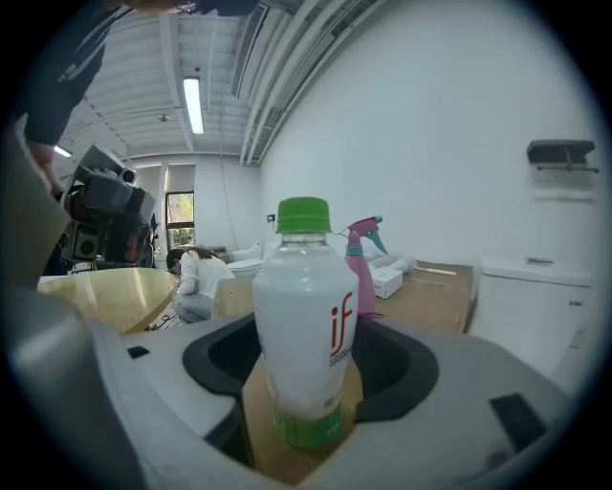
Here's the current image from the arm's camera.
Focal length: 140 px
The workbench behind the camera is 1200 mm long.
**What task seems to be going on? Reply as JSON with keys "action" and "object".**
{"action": "grasping or holding", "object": "drink bottle"}

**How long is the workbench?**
1200 mm

**Can you tell how far the point at x=271, y=207 is from the camera, in centimetres?**
225 cm

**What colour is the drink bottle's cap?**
Bright green

**How far away from the viewer does the point at x=260, y=184 sit, in centimetres?**
277 cm

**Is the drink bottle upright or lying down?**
The drink bottle is upright.

